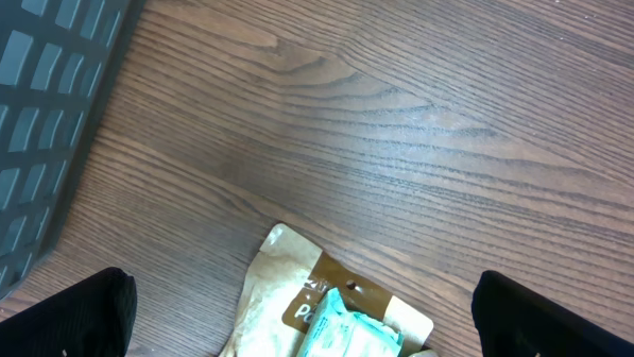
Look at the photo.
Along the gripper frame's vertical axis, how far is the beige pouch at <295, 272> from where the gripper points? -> down: 11.9 centimetres
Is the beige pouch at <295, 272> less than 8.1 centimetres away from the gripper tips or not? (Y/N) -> N
